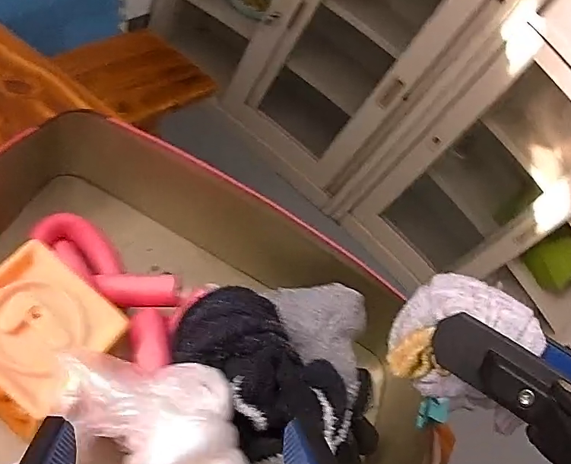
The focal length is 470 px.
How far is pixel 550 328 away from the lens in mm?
1435

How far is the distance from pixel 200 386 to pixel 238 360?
0.03 meters

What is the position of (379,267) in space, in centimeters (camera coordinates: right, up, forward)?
(31.7, -11.0, 154.5)

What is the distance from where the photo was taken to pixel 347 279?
0.856 ft

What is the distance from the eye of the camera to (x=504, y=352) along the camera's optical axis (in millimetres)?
132

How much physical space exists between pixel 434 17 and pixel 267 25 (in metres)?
0.47

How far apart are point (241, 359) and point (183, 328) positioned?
0.087 ft

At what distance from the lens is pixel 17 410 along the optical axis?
0.15 m

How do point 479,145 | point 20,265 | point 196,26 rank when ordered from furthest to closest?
point 196,26
point 479,145
point 20,265

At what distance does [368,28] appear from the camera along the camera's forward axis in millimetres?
1197

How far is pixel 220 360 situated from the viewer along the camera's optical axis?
0.18 m

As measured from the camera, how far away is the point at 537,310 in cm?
147.8

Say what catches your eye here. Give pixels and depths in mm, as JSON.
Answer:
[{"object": "pink foam twist", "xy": [95, 264], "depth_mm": 218}, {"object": "rolled grey sock", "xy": [467, 309], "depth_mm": 154}, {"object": "dark sock", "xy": [239, 346], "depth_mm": 180}, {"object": "orange cube", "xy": [27, 323], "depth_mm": 149}]

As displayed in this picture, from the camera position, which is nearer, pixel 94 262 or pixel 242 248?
pixel 94 262

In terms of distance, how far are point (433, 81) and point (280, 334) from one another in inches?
44.40

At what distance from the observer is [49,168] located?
237mm

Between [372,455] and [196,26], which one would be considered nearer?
[372,455]

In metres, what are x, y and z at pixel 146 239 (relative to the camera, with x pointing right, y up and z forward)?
(-0.079, -0.003, 0.260)
